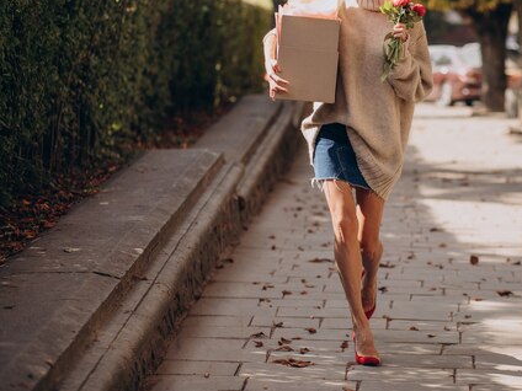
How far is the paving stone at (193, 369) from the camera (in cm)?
640.2
